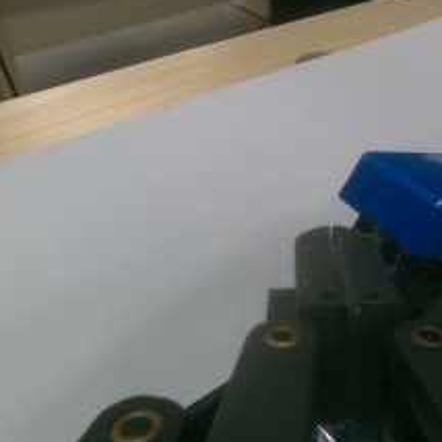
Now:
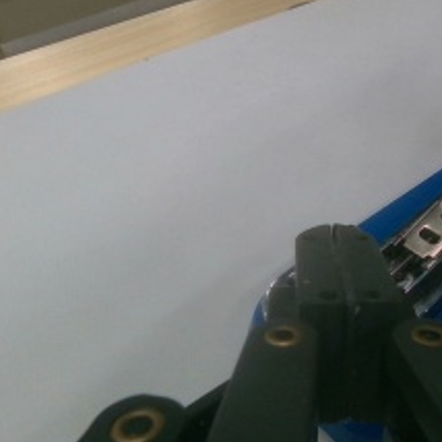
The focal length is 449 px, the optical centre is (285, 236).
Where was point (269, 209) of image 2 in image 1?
[274, 260]
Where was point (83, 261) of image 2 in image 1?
[105, 301]
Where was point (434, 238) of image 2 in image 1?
moved
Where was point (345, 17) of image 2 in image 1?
[351, 74]
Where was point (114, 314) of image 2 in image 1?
[132, 354]
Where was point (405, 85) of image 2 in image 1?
[403, 146]
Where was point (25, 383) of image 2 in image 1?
[52, 413]
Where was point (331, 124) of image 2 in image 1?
[333, 181]
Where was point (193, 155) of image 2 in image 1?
[206, 204]
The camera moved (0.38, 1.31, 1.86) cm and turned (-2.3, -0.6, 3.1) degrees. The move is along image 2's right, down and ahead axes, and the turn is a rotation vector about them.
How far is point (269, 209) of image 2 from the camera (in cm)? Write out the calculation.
In image 1: (274, 260)
Lens distortion: small
With the camera's turn undone = (274, 260) rotated by (2.3, 0.6, -3.1) degrees = (280, 242)
Disparity in y = 242 - 209 = 33 px
Pixels from centre = 242 - 236 = 6 px
Depth = (focal length * move down - pixels from centre * move ahead) / disparity = (449 * 1.31 - 6 * 1.86) / 33 = (588.19 - 11.16) / 33 = 577.03 / 33 = 17.5 cm
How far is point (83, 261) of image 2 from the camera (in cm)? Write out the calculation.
In image 1: (105, 301)
Lens distortion: small
With the camera's turn undone = (105, 301) rotated by (2.3, 0.6, -3.1) degrees = (115, 292)
Disparity in x = 115 - 83 = 32 px
Pixels from centre = 115 - 285 = -170 px
Depth = (focal length * move right - pixels from centre * move ahead) / disparity = (449 * 0.38 - (-170) * 1.86) / 32 = (170.62 - (-316.2)) / 32 = 486.82 / 32 = 15.2 cm
